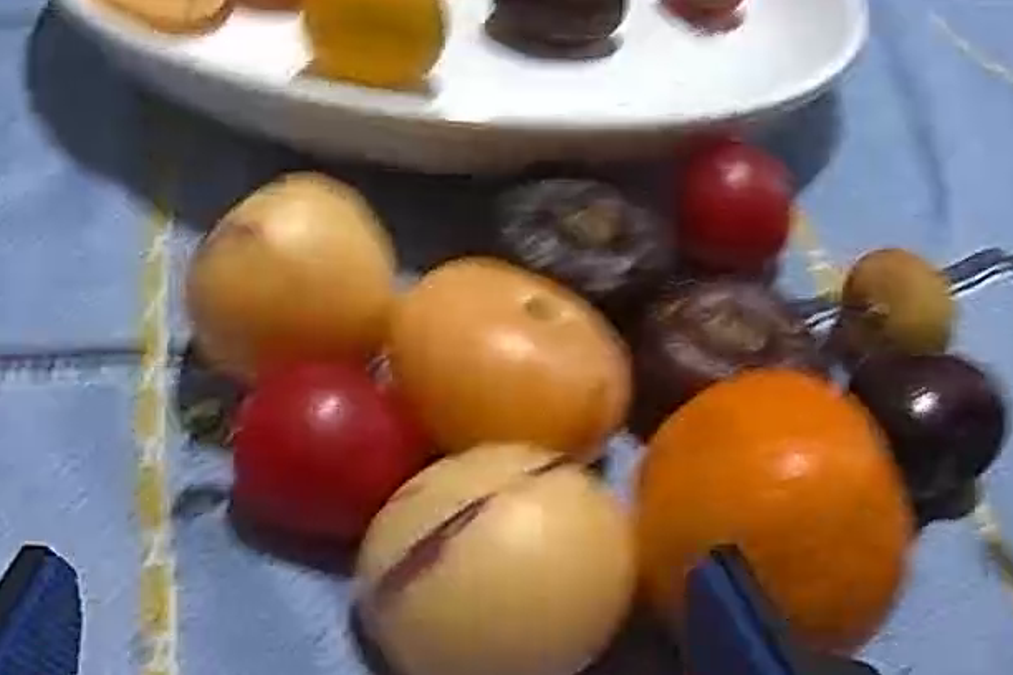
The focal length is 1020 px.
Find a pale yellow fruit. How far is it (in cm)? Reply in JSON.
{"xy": [495, 571], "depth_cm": 13.4}
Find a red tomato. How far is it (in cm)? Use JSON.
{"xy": [320, 450], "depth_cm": 15.8}
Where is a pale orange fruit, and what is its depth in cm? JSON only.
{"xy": [504, 356], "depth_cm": 16.6}
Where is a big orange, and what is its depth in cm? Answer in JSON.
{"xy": [773, 498], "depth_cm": 13.2}
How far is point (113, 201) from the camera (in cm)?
24.4
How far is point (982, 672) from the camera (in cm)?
14.7
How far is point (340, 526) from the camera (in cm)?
15.9
